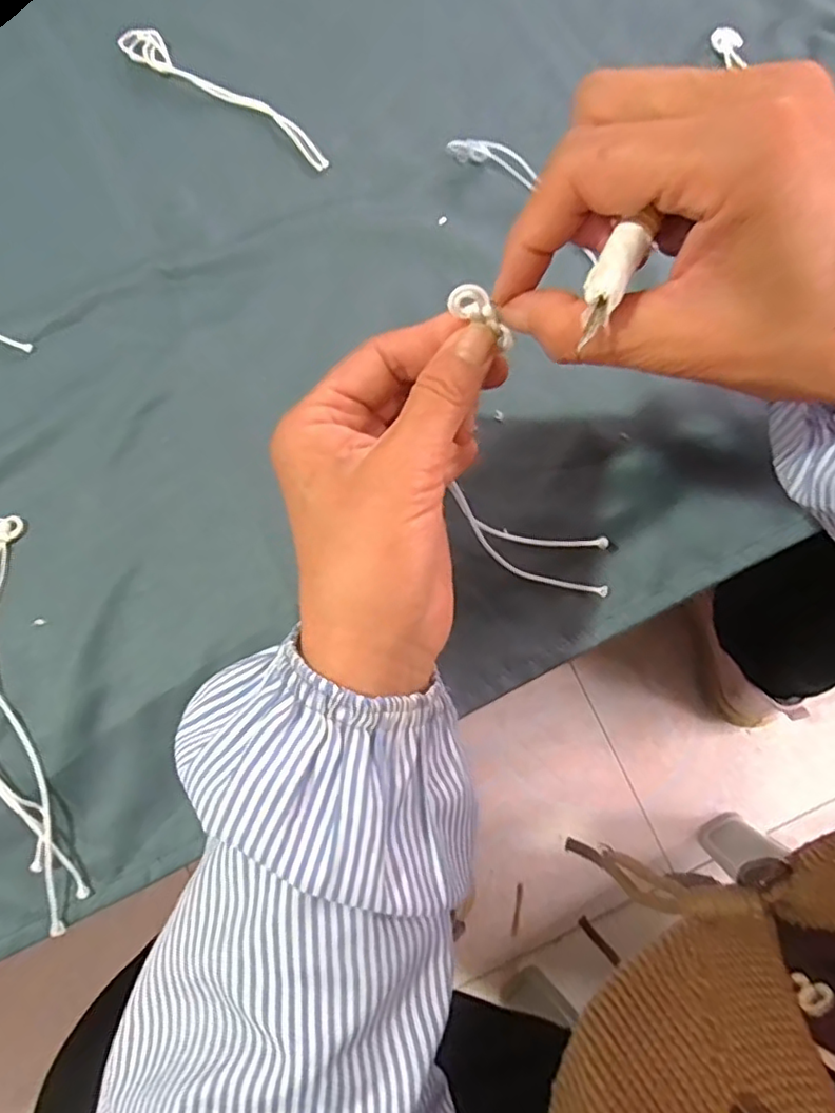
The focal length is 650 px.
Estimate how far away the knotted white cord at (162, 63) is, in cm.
37.9
